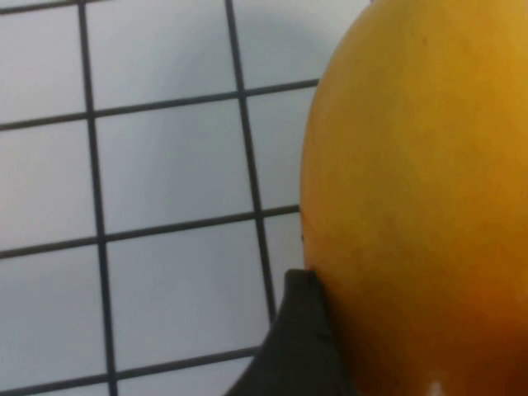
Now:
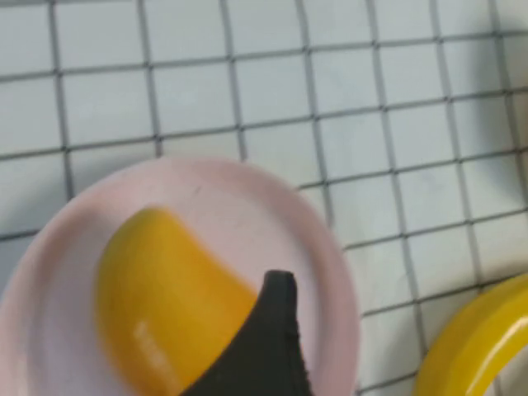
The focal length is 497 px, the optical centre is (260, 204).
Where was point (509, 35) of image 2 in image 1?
out of view
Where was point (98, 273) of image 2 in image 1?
out of view
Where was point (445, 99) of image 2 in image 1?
out of view
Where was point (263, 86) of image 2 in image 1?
out of view
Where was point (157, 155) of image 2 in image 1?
out of view
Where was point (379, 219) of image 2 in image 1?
out of view
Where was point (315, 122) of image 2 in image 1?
out of view
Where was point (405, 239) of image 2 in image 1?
out of view
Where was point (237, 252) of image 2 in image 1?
out of view
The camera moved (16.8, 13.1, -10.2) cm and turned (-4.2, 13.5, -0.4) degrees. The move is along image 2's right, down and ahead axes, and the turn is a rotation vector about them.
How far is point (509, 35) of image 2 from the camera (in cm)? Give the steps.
In image 1: out of view, so can't triangulate
Depth ≈ 34.5 cm
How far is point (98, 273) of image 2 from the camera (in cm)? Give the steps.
In image 1: out of view, so can't triangulate
Depth ≈ 23.7 cm
